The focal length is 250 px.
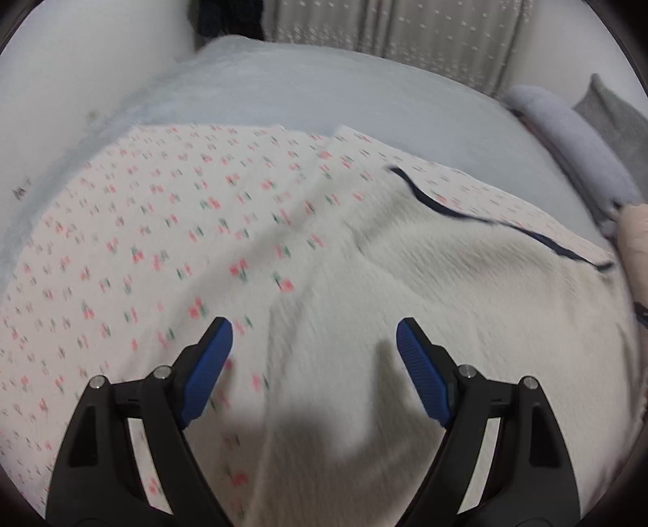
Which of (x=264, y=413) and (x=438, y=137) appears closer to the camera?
(x=264, y=413)

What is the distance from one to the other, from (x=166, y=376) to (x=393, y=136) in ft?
1.433

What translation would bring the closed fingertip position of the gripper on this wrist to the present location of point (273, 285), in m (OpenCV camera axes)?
(-0.031, -0.016, 0.056)

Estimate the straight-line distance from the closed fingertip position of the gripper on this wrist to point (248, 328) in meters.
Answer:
0.059

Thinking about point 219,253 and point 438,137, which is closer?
point 219,253

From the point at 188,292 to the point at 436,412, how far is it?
0.178 metres

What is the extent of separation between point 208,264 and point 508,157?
661mm

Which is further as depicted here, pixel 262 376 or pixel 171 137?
pixel 171 137

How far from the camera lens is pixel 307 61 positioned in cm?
64.6

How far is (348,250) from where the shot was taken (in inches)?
8.07

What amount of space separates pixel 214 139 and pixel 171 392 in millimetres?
340

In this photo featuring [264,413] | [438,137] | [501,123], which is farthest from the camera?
[501,123]

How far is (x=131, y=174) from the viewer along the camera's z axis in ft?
0.849

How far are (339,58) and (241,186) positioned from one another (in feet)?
2.859

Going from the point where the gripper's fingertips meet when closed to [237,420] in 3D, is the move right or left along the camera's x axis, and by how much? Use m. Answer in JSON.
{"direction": "left", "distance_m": 0.048}

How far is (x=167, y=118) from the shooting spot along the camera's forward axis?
37.0 centimetres

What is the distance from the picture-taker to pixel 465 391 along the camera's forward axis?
0.063m

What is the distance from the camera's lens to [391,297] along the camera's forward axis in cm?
18.4

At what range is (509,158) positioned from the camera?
42.8cm

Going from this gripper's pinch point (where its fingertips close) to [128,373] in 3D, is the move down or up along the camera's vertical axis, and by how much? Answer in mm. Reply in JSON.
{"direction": "down", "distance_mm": 47}

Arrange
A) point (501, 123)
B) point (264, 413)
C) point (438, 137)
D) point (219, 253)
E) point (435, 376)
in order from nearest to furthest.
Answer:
point (435, 376), point (264, 413), point (219, 253), point (438, 137), point (501, 123)

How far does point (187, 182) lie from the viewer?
0.250m

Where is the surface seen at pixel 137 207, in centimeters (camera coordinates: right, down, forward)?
(-19.9, -6.1, 22.5)

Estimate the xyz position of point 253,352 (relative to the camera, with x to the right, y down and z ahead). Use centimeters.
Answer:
(-4.1, 6.2, 15.6)

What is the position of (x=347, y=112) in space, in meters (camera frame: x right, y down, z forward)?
(0.063, -0.280, 0.408)

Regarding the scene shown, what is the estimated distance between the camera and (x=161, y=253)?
0.192m

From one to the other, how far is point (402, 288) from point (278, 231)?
116mm
